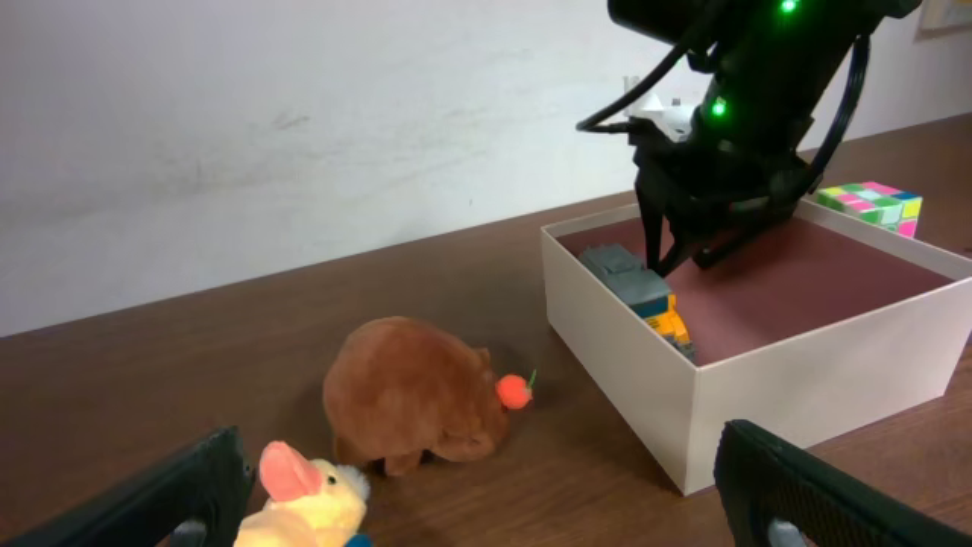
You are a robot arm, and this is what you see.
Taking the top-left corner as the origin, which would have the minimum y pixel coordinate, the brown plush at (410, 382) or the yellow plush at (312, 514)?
the brown plush
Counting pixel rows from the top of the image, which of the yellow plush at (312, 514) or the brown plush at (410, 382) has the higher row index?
the yellow plush
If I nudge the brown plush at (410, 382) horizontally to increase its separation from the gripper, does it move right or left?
left
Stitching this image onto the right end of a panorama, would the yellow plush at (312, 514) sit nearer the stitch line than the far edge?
yes
